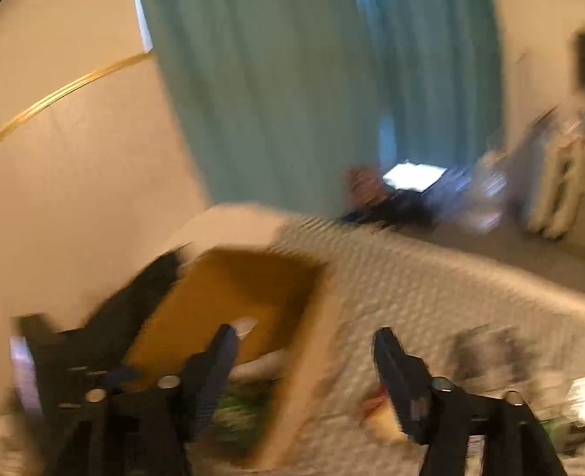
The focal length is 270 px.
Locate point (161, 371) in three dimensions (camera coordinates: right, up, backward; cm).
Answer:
(-19.2, -18.6, -31.5)

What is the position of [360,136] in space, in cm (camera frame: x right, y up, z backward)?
(44.2, 67.6, -163.8)

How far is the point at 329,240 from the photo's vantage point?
55.6 centimetres

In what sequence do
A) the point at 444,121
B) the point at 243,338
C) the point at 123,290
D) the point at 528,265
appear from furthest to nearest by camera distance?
the point at 444,121 > the point at 528,265 > the point at 123,290 > the point at 243,338

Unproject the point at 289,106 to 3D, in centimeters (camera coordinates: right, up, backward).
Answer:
(-2.1, 57.2, -106.0)

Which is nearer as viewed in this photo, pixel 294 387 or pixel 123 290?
pixel 294 387

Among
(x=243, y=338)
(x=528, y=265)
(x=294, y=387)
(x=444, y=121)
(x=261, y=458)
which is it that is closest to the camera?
(x=261, y=458)

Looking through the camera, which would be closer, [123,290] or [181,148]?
[123,290]

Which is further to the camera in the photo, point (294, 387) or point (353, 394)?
point (353, 394)

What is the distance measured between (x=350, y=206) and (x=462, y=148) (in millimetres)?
972

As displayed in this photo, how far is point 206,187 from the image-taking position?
896 mm

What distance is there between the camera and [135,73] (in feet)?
1.710

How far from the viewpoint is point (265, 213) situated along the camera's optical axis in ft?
2.352

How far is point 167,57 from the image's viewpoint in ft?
2.045

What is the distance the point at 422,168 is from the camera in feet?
6.230

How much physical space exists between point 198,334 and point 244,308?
0.110 m

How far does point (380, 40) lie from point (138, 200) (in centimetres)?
185.8

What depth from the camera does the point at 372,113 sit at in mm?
1701

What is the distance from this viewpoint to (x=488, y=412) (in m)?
0.053

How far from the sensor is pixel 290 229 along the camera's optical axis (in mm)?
617

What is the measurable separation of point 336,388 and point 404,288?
206 mm

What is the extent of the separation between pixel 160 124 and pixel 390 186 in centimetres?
149.1

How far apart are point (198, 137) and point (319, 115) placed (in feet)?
2.215
